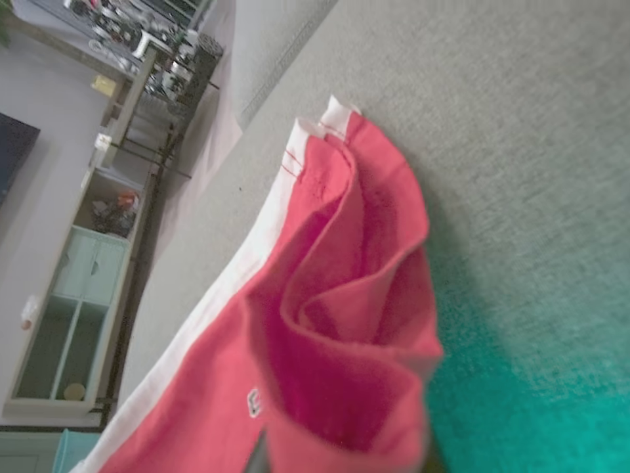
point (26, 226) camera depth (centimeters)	224
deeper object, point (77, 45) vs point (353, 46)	point (77, 45)
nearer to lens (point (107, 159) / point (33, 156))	point (107, 159)
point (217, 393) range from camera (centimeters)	16
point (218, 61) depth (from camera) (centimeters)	276
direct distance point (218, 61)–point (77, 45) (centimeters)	139
